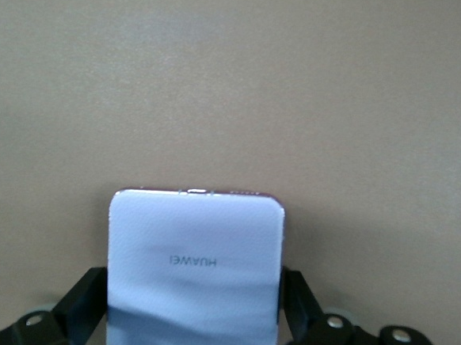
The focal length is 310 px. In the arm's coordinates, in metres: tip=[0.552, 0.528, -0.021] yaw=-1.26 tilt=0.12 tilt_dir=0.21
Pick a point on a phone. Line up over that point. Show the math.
Phone: pixel (196, 269)
Spot straight below the gripper: (198, 278)
Gap right in the picture ≈ 0.001 m
Gap up in the picture ≈ 0.016 m
Picture right, in the arm's axes = (cos(yaw), sin(yaw)) = (cos(-1.26), sin(-1.26)) = (0.306, -0.952)
Picture up, in the arm's axes = (-sin(yaw), cos(yaw)) = (0.952, 0.306)
Move = gap right × picture right + gap up × picture up = 0.001 × (0.306, -0.952) + 0.016 × (0.952, 0.306) = (0.016, 0.004) m
New position = tip + move = (0.552, 0.528) + (0.016, 0.004) = (0.568, 0.532) m
Distance to move = √(0.016² + 0.004²) = 0.016 m
Lined up before the move (within 0.02 m)? 0.016 < 0.02, so yes
